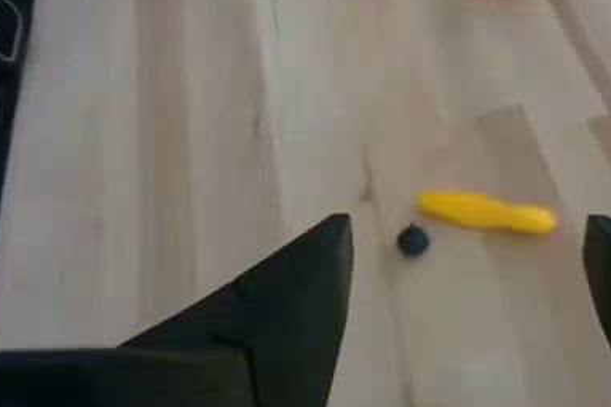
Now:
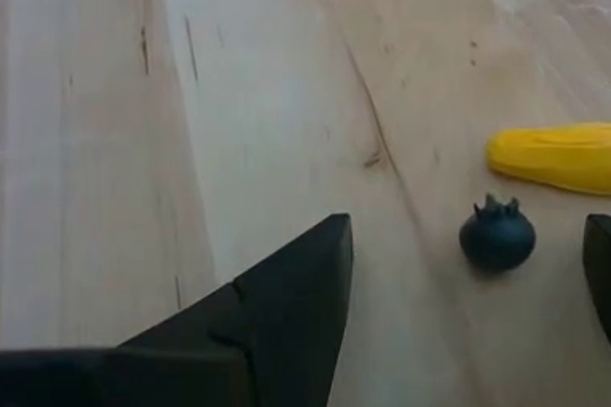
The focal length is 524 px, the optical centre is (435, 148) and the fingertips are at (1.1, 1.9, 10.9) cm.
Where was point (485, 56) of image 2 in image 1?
[432, 146]
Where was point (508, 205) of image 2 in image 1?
[421, 227]
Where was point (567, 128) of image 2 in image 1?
[457, 193]
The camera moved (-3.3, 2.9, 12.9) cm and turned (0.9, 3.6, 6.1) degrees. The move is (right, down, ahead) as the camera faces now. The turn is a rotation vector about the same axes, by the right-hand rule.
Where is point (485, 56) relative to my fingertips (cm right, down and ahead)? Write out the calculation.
In image 1: (432, 146)
Lens distortion: small
Without the rotation = (432, 146) rotated by (-0.9, -3.6, -6.1) degrees = (399, 156)
Shift in y = 156 − 56 = 100 px
Pixels from centre = 156 − 148 = 8 px
Depth = (focal length × move down − pixels from centre × move ahead) / shift = (524 × 2.9 − 8 × 12.9) / 100 = (1519.6 − 103.2) / 100 = 1416.4 / 100 = 14.2 cm
Right of the camera = (x − centre x) × depth / focal length = (485 − 435) × 14.2 / 524 = 1.4 cm
Down from the camera = (y − centre y) × depth / focal length = (56 − 148) × 14.2 / 524 = -2.5 cm
Offset = (right, down, depth) − fingertips = (1.4, -2.5, 14.2) − (1.1, 1.9, 10.9) = (0.3, -4.4, 3.3) cm
If I closed now, would that point be between the fingertips? no
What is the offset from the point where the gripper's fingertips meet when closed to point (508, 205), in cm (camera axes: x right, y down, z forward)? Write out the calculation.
In image 1: (421, 227)
Lens distortion: small
Without the rotation = (421, 227) rotated by (-0.9, -3.6, -6.1) degrees = (397, 238)
Shift in x = 397 − 508 = -111 px
Pixels from centre = 397 − 435 = -38 px
Depth = (focal length × move right − pixels from centre × move ahead) / shift = (524 × (-3.3) − (-38) × 12.9) / (-111) = (-1729.2 − (-490.2)) / (-111) = -1239 / (-111) = 11.2 cm
Right of the camera = (x − centre x) × depth / focal length = (508 − 435) × 11.2 / 524 = 1.6 cm
Down from the camera = (y − centre y) × depth / focal length = (205 − 148) × 11.2 / 524 = 1.2 cm
Offset = (right, down, depth) − fingertips = (1.6, 1.2, 11.2) − (1.1, 1.9, 10.9) = (0.5, -0.7, 0.3) cm
If I closed now, would that point be between the fingertips? yes
